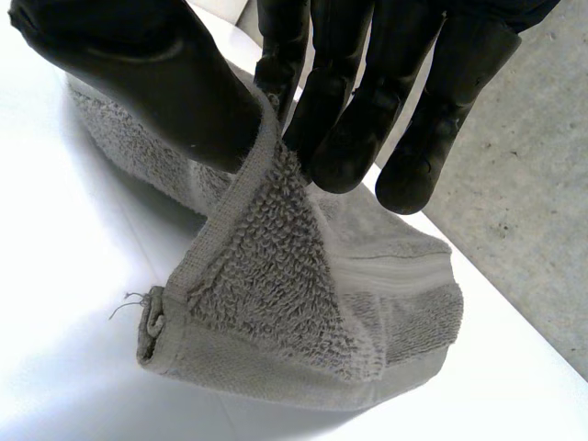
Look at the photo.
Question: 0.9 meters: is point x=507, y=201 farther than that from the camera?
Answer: no

